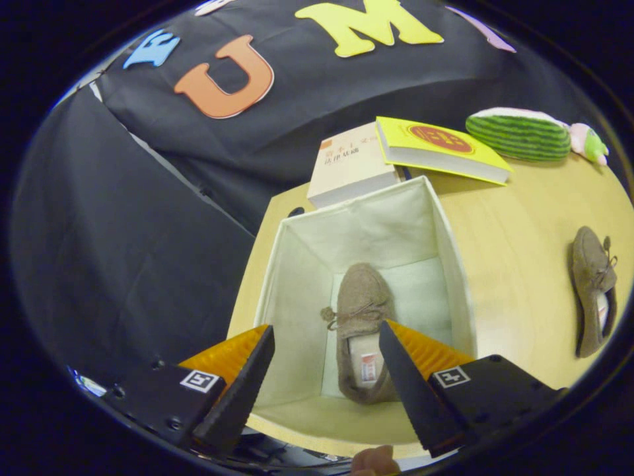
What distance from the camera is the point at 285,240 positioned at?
266mm

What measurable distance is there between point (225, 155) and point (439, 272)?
0.724 m

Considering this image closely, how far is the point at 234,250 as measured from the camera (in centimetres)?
83.5

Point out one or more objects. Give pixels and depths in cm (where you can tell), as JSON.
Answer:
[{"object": "yellow book", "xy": [439, 149], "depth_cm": 29.3}, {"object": "green striped plush", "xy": [519, 134]}, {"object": "cream book", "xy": [350, 168], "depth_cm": 37.6}]

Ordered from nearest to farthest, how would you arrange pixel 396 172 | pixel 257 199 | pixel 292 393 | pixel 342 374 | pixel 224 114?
pixel 292 393 → pixel 342 374 → pixel 396 172 → pixel 224 114 → pixel 257 199

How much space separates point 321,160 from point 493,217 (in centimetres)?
37.8

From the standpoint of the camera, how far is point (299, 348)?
0.788ft

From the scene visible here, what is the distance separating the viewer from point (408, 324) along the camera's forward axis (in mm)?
265

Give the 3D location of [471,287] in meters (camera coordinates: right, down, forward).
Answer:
(0.223, 0.079, 0.247)

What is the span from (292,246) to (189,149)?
2.179 ft

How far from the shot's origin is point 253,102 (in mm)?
496

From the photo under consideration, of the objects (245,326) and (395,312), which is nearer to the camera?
(395,312)

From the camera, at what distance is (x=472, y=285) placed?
24.7cm

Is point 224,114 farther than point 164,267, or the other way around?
point 164,267

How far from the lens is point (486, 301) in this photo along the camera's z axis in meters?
0.220

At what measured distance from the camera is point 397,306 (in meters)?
0.293

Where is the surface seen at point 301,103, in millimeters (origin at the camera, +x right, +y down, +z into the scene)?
(-47, -434, 498)

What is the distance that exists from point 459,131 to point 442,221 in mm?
582
